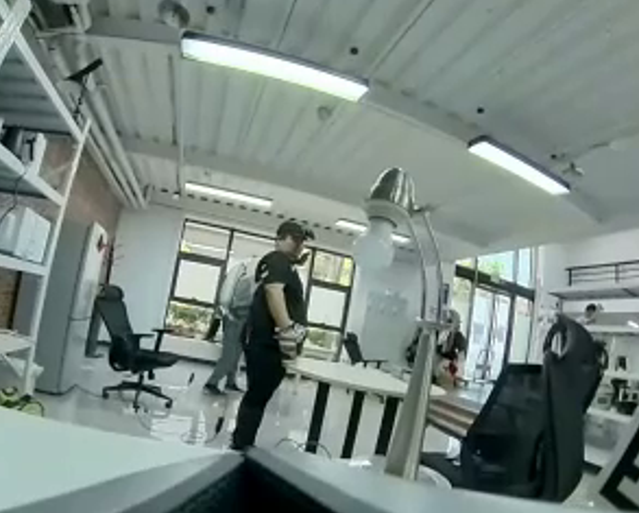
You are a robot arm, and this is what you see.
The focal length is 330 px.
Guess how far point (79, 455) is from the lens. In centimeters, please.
Approximately 28.6 centimeters
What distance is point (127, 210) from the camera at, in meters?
Approximately 4.532 meters
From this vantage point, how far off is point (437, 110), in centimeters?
Approximately 290.8 centimeters
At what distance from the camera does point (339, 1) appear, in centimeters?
Approximately 192.5 centimeters
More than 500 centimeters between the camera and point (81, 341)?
Nope
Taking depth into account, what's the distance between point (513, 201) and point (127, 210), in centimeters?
Approximately 556.1 centimeters
